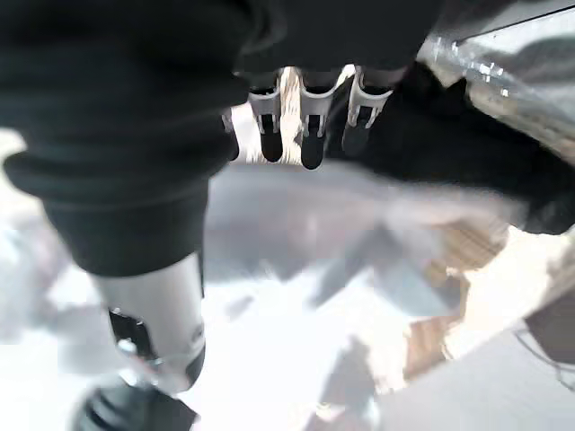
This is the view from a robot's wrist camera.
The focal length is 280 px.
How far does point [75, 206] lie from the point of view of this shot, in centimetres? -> About 6.6 cm.
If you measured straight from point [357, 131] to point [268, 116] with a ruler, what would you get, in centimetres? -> About 5.3 cm.
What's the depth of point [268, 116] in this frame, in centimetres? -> About 15.8 cm.
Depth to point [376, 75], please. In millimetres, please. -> About 110 mm.
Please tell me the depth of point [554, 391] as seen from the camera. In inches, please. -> About 17.7 in.
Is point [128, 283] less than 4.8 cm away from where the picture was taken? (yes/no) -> No.
